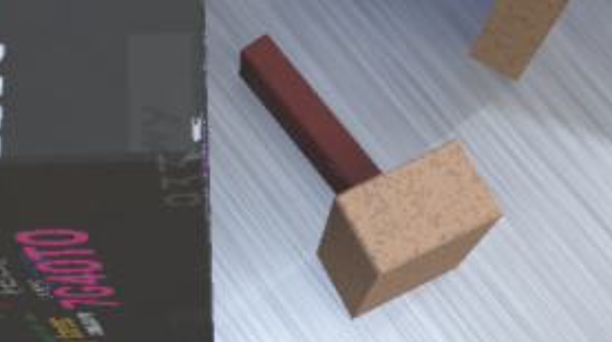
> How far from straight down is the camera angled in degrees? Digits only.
21
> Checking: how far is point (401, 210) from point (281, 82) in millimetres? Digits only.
67
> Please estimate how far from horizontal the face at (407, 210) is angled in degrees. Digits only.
0
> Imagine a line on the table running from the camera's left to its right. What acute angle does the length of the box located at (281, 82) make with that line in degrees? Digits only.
52
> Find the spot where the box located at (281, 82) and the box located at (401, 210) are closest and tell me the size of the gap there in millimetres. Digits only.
5
